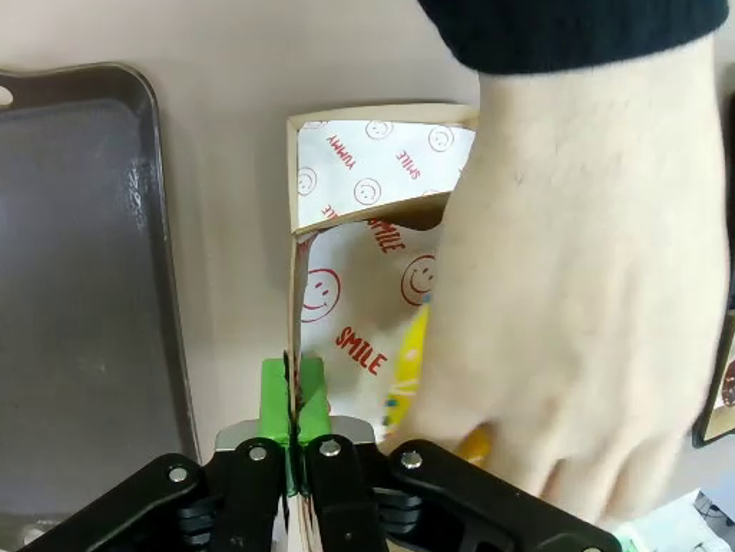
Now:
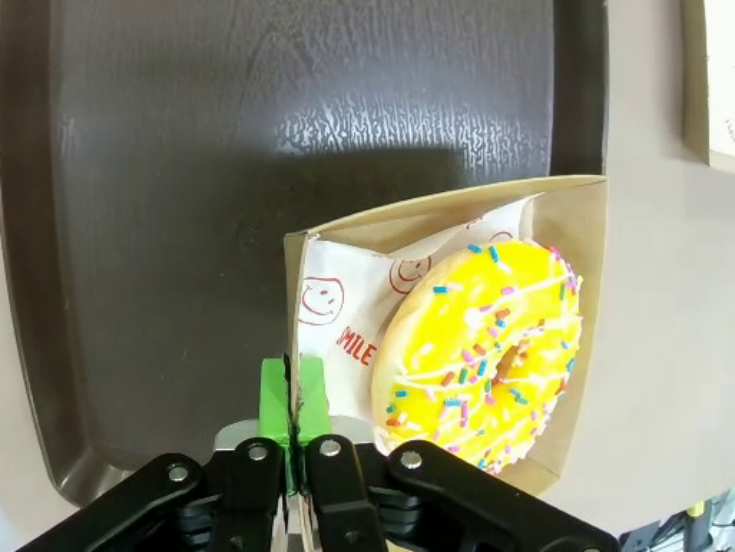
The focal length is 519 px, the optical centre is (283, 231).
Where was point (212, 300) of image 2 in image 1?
out of view
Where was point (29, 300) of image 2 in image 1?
out of view
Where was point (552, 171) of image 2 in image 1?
[167, 353]
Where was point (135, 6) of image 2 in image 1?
out of view
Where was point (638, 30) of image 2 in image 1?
[243, 228]
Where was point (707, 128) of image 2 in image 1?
hidden
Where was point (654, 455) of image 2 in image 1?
hidden
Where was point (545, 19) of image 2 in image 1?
[141, 245]
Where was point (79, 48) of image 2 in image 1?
out of view
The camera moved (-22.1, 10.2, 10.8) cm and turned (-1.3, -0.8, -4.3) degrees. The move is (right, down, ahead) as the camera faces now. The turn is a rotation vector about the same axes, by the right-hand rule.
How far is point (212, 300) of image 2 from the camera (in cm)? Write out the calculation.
Same point in image 1: out of view, so can't triangulate
Estimated depth ≈ 25.2 cm
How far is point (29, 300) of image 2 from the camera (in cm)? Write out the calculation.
Same point in image 1: out of view, so can't triangulate
Estimated depth ≈ 23.7 cm
